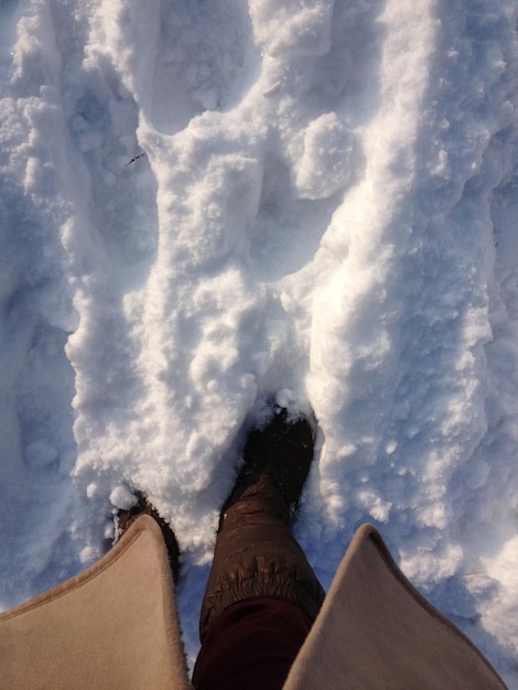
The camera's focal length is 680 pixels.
* **the wrinkled leather boot at <263, 525>–the dark red trouser at <251, 646> distance:** 17.6 centimeters.
* **d(the point at <171, 394>, the point at <110, 502>):** 18.1 centimeters.
* **the wrinkled leather boot at <263, 525> depth estimate:** 84.0 centimeters.
* **range to the dark red trouser at <251, 646>:** 68.5 centimeters.
* **the point at <452, 90> distance from viewpoint:** 82.4 centimeters.
* **the point at <171, 394> depth from viewpoint:** 85.0 centimeters.
* **the point at <110, 502> depth from viewpoint:** 90.5 centimeters.
* **est. distance the point at <417, 504> to the point at <452, 90>:** 51.9 centimeters.
